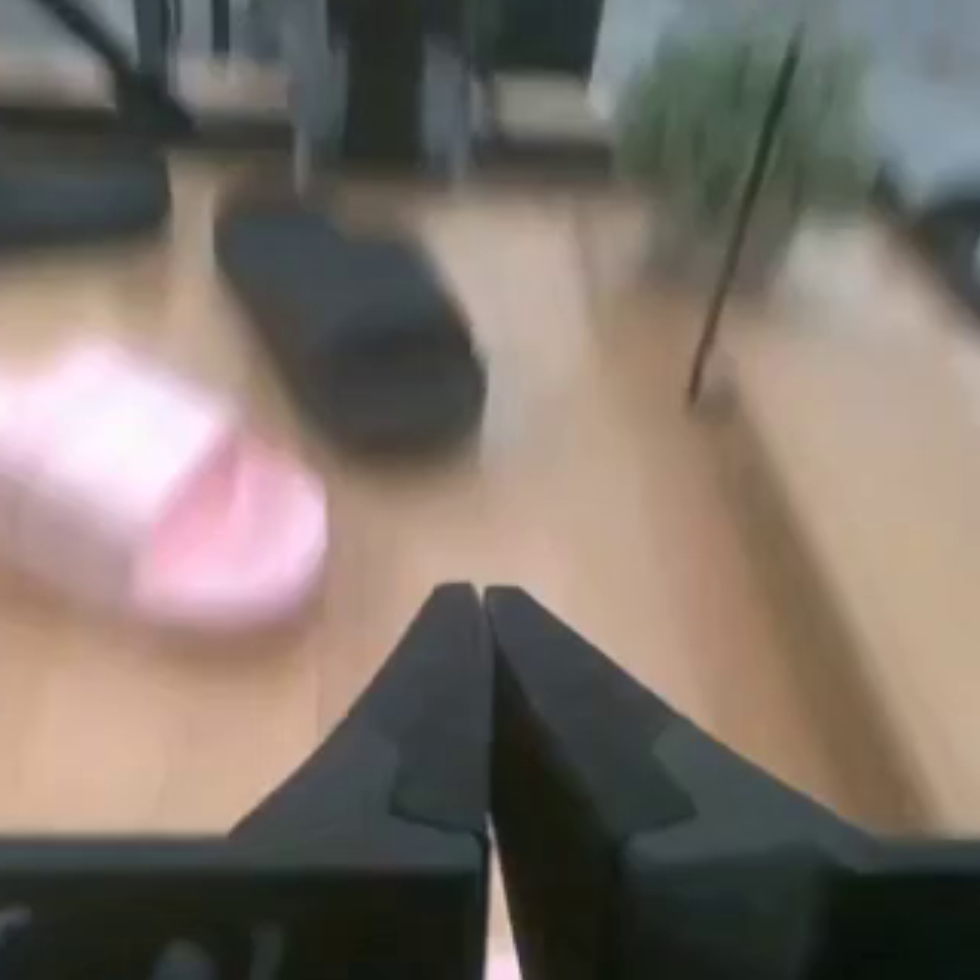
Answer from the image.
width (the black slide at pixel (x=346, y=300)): 9 centimeters.
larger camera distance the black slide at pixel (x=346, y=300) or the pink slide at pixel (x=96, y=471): The black slide.
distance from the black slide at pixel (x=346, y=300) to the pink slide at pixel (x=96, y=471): 15 centimeters.
